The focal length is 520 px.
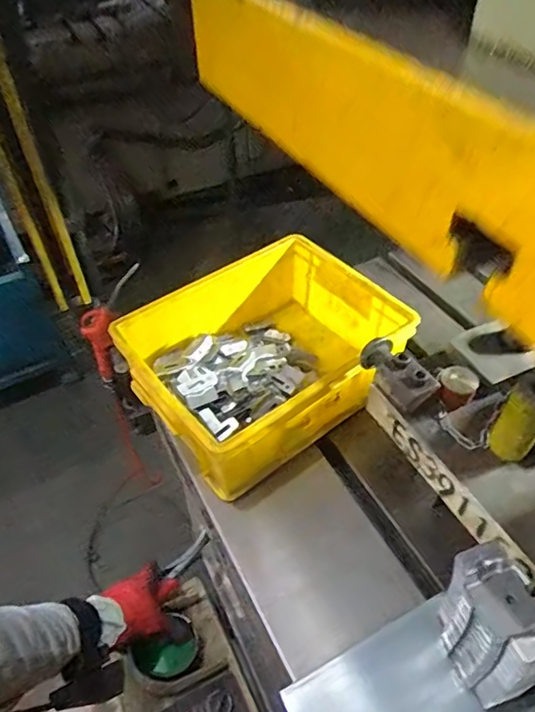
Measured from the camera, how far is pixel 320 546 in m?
0.622

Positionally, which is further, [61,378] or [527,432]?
[61,378]

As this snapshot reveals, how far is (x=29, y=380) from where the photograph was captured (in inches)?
80.35

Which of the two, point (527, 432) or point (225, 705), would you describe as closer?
point (527, 432)

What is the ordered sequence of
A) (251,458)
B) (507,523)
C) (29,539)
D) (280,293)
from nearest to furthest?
(507,523)
(251,458)
(280,293)
(29,539)

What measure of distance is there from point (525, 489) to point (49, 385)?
6.392 feet

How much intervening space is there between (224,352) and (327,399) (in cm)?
16.6

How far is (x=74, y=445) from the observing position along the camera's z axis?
1966mm

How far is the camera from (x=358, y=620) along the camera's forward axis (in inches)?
22.83

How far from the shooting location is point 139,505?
1.810 meters

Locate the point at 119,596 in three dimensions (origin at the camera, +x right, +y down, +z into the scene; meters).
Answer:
(-0.173, 0.280, 0.601)

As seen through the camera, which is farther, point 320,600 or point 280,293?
point 280,293

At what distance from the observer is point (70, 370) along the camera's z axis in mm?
2090

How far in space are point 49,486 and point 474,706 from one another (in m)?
1.725

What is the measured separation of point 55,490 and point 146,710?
1440mm

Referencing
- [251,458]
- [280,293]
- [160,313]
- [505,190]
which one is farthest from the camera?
[280,293]

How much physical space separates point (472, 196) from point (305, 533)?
1.612ft

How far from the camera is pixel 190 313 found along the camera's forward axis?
2.483 feet

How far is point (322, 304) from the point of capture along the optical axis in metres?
0.835

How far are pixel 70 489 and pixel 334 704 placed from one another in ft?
5.249

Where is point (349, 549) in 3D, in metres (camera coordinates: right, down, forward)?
(0.098, 0.232, 0.619)

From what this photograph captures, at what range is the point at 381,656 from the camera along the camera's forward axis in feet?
1.739

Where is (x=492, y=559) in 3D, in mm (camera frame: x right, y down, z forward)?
(192, 174, 440)
